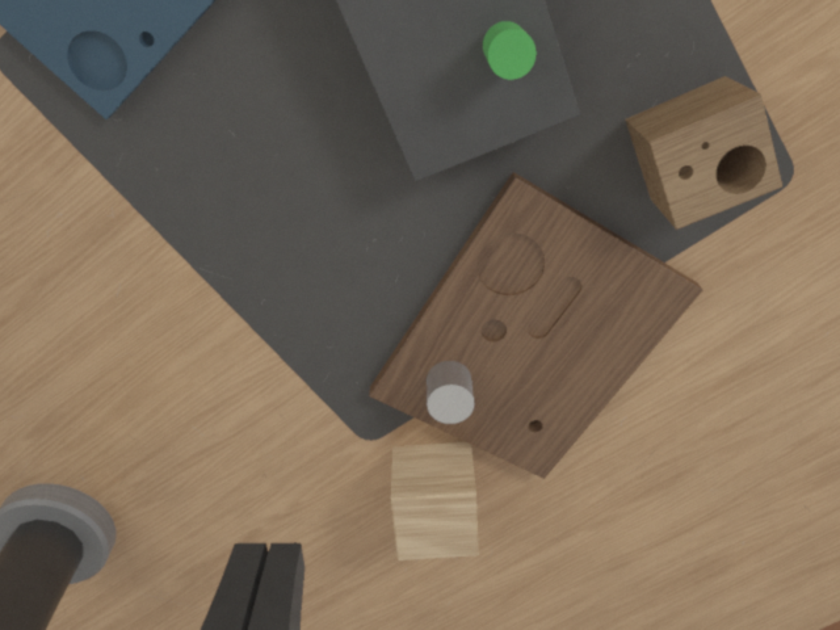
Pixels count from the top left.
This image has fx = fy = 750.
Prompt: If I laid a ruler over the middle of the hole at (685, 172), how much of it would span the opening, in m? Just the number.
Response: 0.008

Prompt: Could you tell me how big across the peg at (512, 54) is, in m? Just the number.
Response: 0.024

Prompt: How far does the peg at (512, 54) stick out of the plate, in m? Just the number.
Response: 0.032

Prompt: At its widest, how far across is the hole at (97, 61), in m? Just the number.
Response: 0.033

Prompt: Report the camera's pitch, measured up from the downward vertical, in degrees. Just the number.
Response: 28

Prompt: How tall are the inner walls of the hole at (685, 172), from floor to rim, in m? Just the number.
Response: 0.007

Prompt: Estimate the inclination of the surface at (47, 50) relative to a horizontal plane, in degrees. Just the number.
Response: 0

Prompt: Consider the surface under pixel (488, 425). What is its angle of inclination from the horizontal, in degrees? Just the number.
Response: 0

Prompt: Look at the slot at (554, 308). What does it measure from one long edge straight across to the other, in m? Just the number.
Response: 0.015

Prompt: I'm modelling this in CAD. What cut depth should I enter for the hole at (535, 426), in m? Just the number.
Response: 0.011

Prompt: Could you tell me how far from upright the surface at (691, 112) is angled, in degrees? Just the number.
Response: 0

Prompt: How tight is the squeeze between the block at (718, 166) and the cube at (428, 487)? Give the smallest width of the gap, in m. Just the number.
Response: 0.222

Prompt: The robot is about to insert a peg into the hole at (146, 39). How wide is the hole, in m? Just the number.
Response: 0.008

